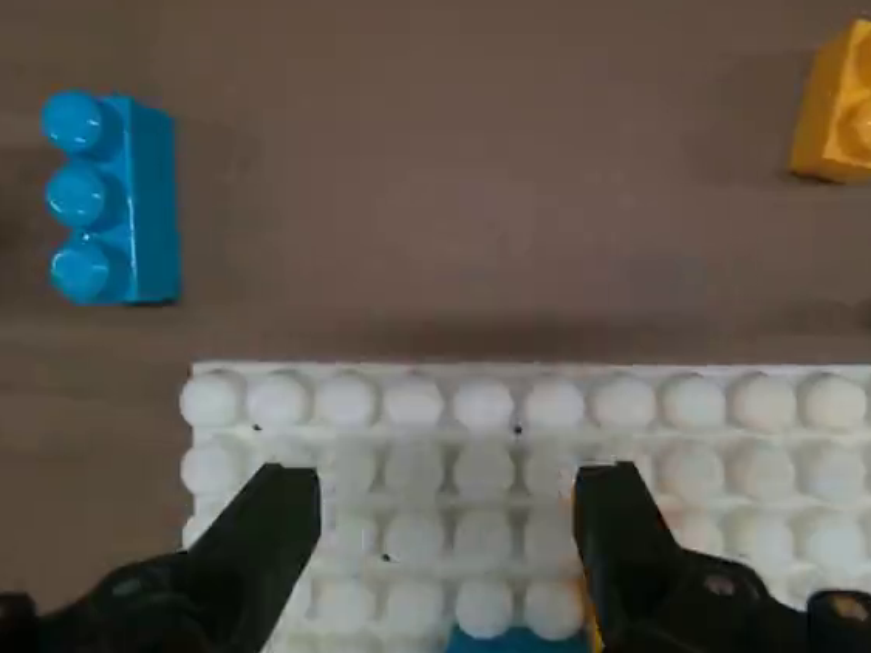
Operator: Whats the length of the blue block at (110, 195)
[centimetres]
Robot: ~9.2 centimetres
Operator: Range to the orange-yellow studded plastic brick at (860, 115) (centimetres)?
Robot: ~24.8 centimetres
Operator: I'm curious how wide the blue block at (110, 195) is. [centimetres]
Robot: ~5.6 centimetres
